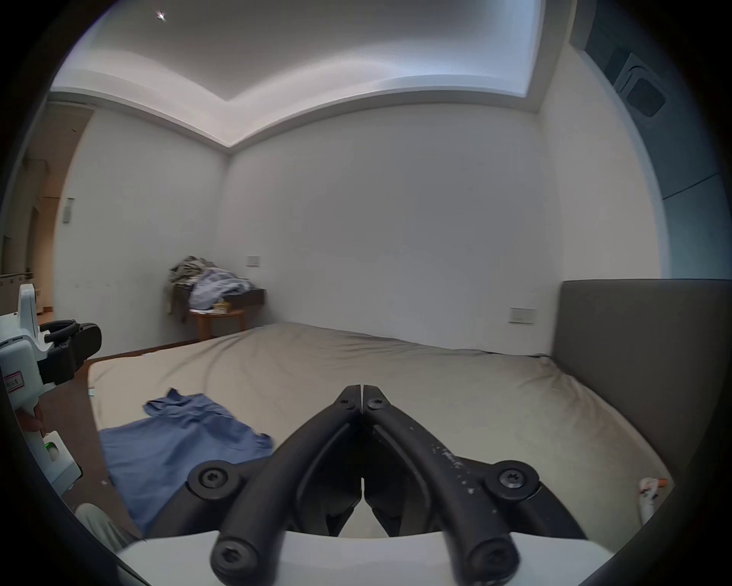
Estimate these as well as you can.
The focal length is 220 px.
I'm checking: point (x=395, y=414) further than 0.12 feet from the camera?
Yes.

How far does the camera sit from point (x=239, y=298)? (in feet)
4.8

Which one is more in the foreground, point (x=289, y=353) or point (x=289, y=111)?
point (x=289, y=353)

